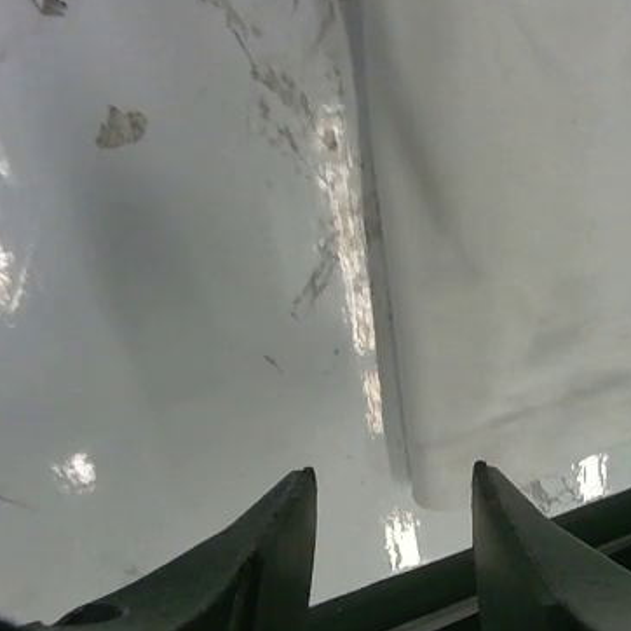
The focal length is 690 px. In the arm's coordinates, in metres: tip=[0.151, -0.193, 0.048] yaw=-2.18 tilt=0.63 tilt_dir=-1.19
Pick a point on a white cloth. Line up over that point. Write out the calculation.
White cloth: pixel (630, 169)
Where the gripper would land: (335, 417)
Error right in the picture ≈ 0.087 m
Error up in the picture ≈ 0.062 m
Picture right, in the arm's axes = (cos(yaw), sin(yaw)) = (cos(-2.18), sin(-2.18)) = (-0.572, -0.820)
Picture up, in the arm's axes = (-sin(yaw), cos(yaw)) = (0.820, -0.572)
Move = error right × picture right + error up × picture up = 0.087 × (-0.572, -0.820) + 0.062 × (0.820, -0.572) = (0.001, -0.107) m
New position = tip + move = (0.151, -0.193) + (0.001, -0.107) = (0.152, -0.300) m
Distance to move = √(0.001² + (-0.107)²) = 0.107 m
Lined up already (within 0.02 m)? 0.107 ≥ 0.02, so no
